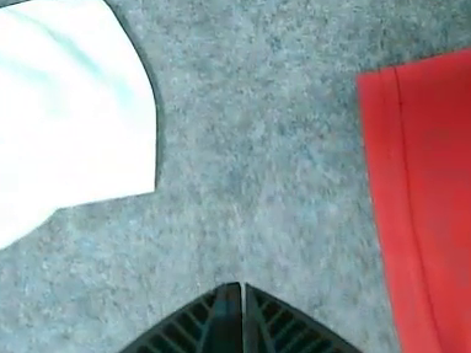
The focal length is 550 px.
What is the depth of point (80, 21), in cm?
25.7
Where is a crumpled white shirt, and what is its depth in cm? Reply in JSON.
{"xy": [5, 143], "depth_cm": 25.3}
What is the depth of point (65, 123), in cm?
25.1
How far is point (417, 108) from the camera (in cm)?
22.9
